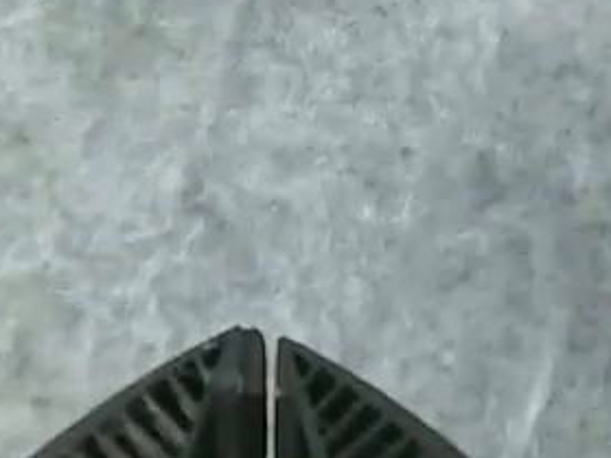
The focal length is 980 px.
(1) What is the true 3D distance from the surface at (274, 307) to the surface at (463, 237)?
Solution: around 38 millimeters
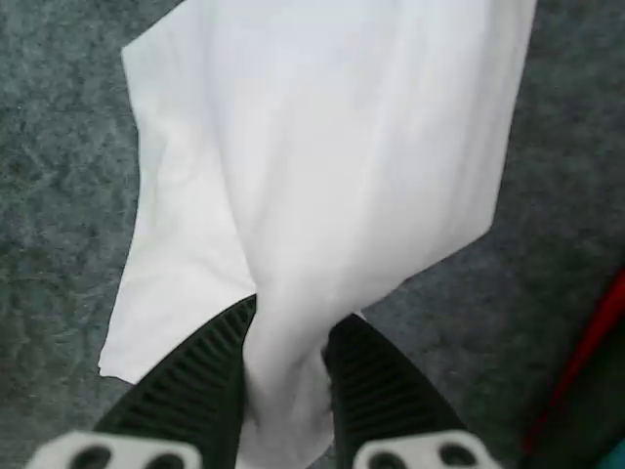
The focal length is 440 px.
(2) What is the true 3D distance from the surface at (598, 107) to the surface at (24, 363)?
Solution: around 329 millimeters
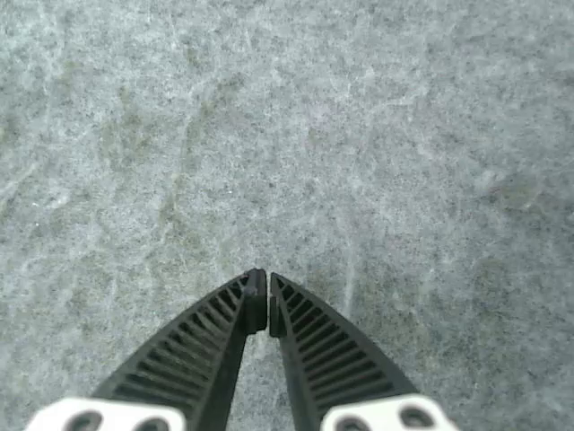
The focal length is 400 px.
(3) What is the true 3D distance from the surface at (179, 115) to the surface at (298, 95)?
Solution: around 49 millimeters
